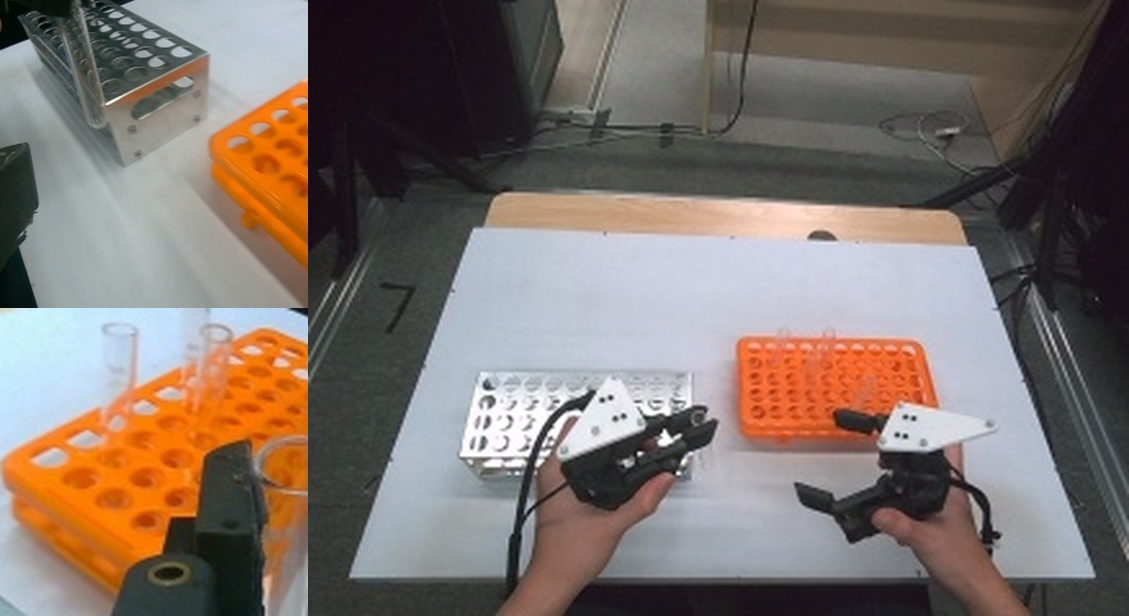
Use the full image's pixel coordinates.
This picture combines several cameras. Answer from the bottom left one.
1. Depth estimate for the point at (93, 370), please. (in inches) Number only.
17.6
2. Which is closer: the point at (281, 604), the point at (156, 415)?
point at (281, 604)
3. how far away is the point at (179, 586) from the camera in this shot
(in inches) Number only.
2.8
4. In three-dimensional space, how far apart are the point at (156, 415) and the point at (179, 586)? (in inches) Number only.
9.7
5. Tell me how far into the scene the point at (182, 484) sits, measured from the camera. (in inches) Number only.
10.6
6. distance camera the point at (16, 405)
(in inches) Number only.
15.8
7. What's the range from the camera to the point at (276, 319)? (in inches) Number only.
21.4
